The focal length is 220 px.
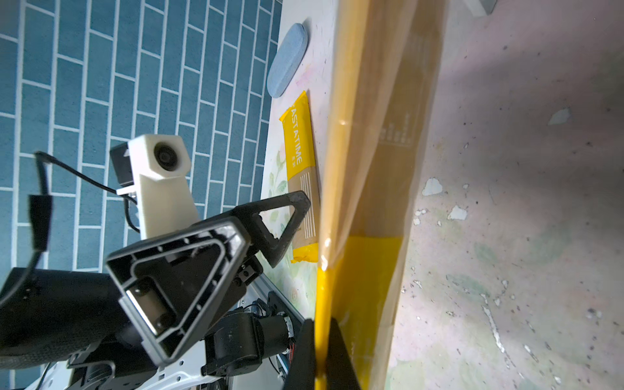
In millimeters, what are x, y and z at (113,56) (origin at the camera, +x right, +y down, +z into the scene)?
(-425, -288, 461)

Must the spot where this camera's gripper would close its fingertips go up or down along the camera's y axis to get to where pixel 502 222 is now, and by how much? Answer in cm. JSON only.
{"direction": "up", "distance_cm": 3.6}

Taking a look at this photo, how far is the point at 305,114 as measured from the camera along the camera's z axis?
1.426 ft

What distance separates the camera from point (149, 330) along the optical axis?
0.10 metres

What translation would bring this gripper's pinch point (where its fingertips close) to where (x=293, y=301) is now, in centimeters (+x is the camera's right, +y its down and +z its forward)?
(-4.7, 13.3, 34.8)

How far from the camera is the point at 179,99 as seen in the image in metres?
0.54

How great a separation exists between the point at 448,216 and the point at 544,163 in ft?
0.26

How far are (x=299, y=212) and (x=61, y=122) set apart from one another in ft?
1.86

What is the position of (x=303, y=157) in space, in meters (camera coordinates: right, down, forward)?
(-0.026, -0.081, 0.413)

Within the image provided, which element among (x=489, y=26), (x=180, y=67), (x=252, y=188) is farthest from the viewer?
(x=252, y=188)

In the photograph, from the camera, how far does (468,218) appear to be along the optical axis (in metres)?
0.20

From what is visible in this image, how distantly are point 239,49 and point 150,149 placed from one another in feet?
1.91

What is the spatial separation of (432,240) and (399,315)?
91 mm

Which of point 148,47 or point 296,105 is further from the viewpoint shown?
point 148,47

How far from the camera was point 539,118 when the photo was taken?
0.17 m

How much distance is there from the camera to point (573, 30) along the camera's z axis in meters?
0.16

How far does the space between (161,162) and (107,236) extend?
503mm

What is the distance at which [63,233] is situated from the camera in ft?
1.49

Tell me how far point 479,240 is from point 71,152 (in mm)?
697

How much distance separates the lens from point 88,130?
45.3 centimetres

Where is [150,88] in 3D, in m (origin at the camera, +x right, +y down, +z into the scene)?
(-0.379, -0.245, 0.502)

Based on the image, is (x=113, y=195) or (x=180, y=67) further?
(x=180, y=67)

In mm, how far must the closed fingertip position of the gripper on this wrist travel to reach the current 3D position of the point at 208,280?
55

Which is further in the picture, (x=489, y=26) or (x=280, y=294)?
(x=280, y=294)

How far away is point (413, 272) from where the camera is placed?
0.804ft

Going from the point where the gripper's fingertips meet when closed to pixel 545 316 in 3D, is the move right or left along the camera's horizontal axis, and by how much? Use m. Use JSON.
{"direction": "right", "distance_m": 0.168}

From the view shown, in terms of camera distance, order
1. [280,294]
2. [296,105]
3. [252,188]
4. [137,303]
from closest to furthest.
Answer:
1. [137,303]
2. [296,105]
3. [280,294]
4. [252,188]
